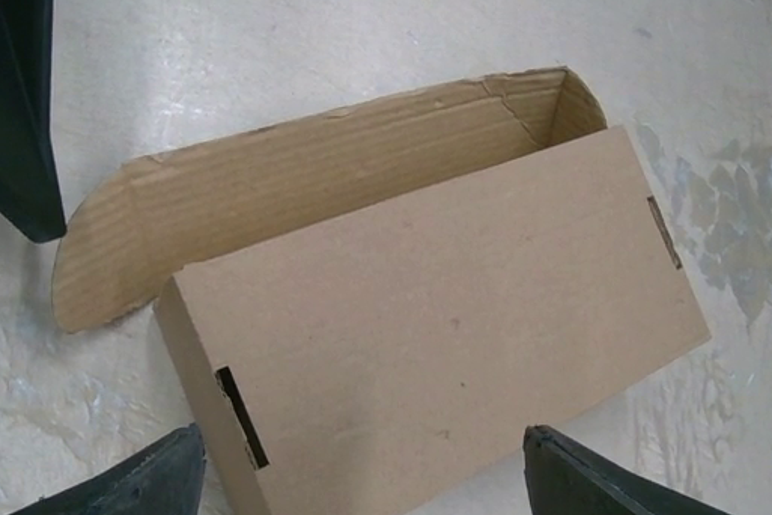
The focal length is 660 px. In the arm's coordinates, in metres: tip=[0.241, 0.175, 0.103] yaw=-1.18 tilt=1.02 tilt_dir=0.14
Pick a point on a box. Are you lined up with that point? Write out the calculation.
Box: at (425, 326)
Spot straight below the gripper: (310, 422)
Offset right in the image ≈ 0.037 m
Offset up in the image ≈ 0.030 m
Image right, in the arm's axes = (cos(yaw), sin(yaw)) = (cos(-1.18), sin(-1.18)) = (0.381, -0.925)
Image up, in the arm's axes = (-sin(yaw), cos(yaw)) = (0.925, 0.381)
Move = offset right * image right + offset up * image up = 0.037 * (0.381, -0.925) + 0.030 * (0.925, 0.381) = (0.042, -0.023) m
Goal = tip + move = (0.241, 0.175) + (0.042, -0.023) = (0.283, 0.152) m
Length of the move = sqrt(0.042^2 + (-0.023)^2) = 0.048 m
Lined up (within 0.02 m)? 0.048 >= 0.02, so no
